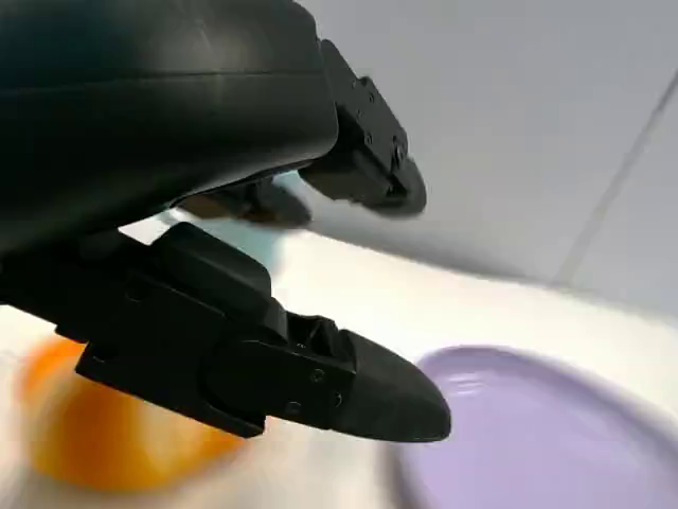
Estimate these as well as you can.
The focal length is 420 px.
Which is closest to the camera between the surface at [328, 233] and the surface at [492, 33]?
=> the surface at [492, 33]
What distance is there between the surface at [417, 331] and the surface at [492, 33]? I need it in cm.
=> about 28.3 centimetres
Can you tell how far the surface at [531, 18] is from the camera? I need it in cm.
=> about 37.2 centimetres
